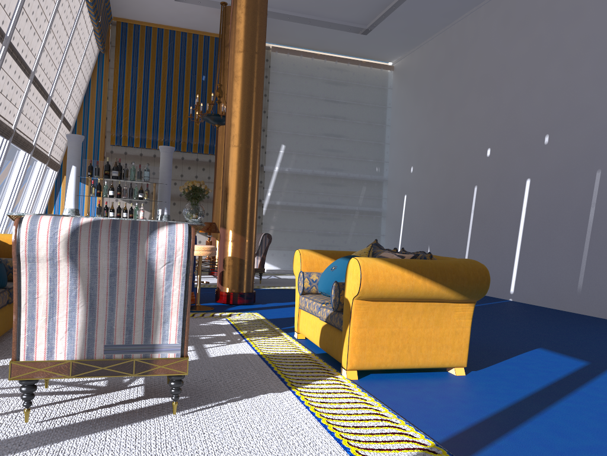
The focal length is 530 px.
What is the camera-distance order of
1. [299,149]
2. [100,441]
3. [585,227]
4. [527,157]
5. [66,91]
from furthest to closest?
1. [299,149]
2. [66,91]
3. [527,157]
4. [585,227]
5. [100,441]

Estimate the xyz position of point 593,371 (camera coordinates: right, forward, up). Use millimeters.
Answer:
(2195, 4146, -1089)

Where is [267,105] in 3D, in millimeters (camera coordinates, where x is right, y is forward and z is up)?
(-1232, 13542, 3297)

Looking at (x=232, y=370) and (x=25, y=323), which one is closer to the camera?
(x=25, y=323)

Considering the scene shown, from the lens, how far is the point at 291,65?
13.6m

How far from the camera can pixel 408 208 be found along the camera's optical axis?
1325cm

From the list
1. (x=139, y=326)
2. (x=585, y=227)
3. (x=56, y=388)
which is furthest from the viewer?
(x=585, y=227)

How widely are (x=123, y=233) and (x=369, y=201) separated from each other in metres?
12.1

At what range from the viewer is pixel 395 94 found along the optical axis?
14.2m

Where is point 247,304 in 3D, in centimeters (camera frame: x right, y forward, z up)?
(-91, 710, -96)

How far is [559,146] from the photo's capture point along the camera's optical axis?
8470mm

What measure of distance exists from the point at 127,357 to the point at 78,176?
535 centimetres

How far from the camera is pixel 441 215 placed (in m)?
11.7

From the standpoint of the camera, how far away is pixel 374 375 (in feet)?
12.2

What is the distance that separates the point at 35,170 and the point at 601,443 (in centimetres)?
1634

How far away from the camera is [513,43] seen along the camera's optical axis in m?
9.69

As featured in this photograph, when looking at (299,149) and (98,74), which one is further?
(299,149)

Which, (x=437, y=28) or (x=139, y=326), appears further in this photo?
(x=437, y=28)

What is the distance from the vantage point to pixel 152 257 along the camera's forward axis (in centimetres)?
246

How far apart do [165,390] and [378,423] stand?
1264 millimetres

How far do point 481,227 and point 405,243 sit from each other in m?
3.12

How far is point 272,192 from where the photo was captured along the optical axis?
44.1 feet

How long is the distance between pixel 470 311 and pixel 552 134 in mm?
5984
